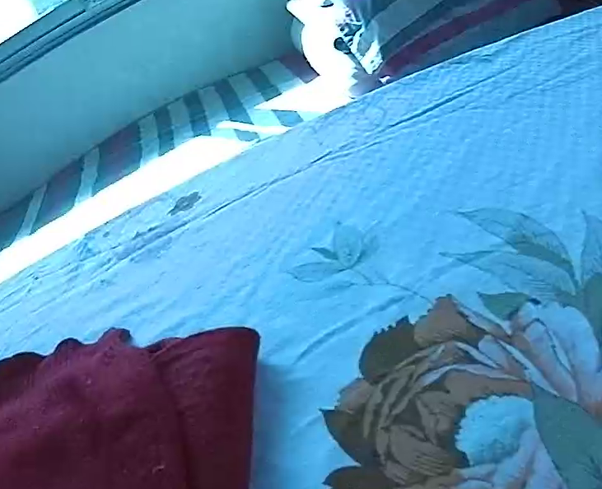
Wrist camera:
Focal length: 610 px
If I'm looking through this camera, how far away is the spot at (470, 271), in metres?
Approximately 0.288 metres.
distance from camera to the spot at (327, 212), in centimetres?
About 39.3 centimetres from the camera.
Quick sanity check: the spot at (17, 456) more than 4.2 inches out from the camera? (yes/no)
yes
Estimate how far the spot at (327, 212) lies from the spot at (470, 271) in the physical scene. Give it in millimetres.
Roughly 127 millimetres in a straight line.
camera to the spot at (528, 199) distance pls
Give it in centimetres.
Maybe 31.9 centimetres.
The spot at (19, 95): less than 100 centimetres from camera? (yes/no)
no
